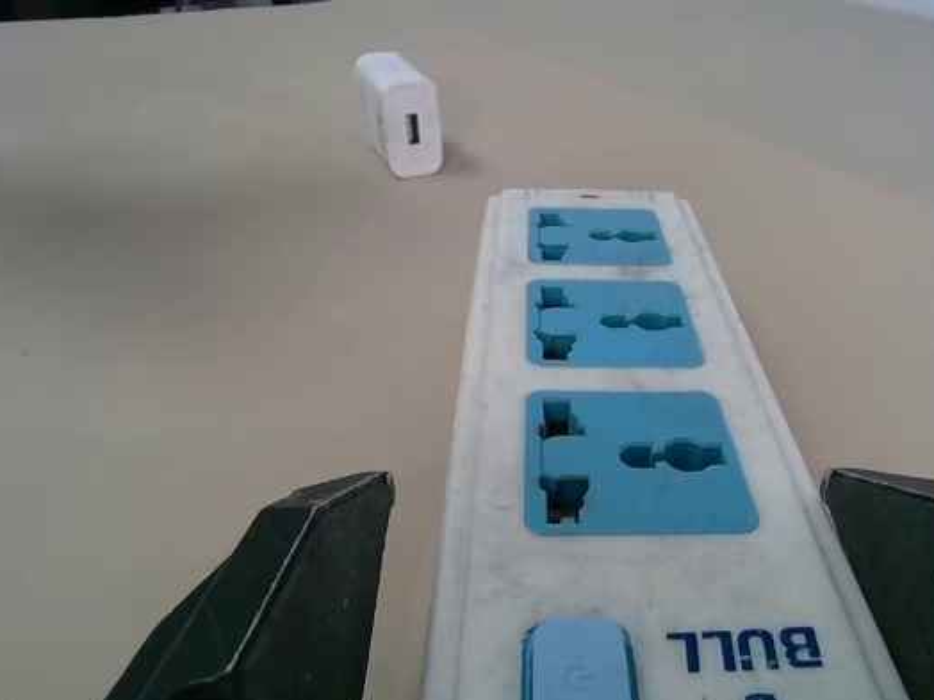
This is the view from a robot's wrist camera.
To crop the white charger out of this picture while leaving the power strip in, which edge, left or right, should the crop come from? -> left
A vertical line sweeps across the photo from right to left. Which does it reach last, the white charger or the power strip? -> the white charger
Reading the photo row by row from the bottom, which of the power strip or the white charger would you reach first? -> the power strip
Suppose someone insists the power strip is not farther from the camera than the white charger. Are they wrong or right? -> right
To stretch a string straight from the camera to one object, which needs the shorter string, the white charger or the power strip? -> the power strip
